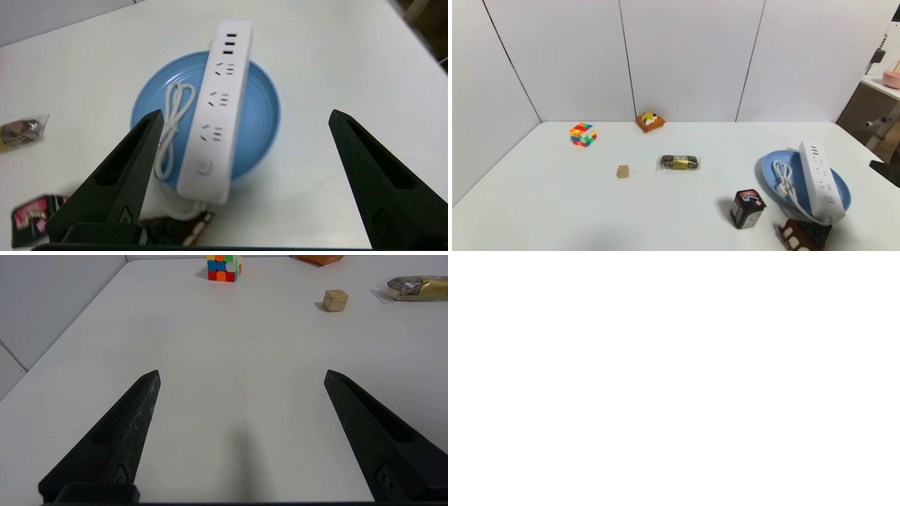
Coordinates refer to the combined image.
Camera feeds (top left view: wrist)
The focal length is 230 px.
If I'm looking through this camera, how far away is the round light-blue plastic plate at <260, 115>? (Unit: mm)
approx. 307 mm
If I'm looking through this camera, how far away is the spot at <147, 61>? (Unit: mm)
approx. 388 mm
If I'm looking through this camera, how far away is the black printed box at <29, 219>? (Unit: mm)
approx. 219 mm
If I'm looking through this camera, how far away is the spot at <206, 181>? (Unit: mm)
approx. 226 mm
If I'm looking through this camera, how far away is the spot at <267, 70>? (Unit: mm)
approx. 343 mm
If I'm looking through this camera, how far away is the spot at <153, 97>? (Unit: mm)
approx. 335 mm
